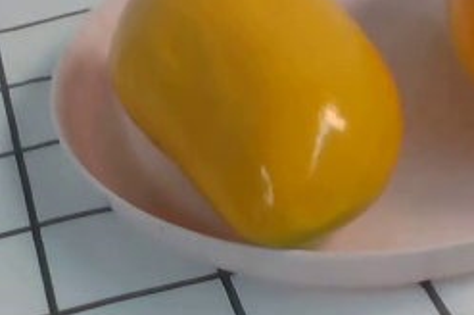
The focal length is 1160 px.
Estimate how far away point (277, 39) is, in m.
0.29
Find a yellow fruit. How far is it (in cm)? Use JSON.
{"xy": [246, 73], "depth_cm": 29.0}
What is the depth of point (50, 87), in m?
0.40
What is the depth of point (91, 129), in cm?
35.5
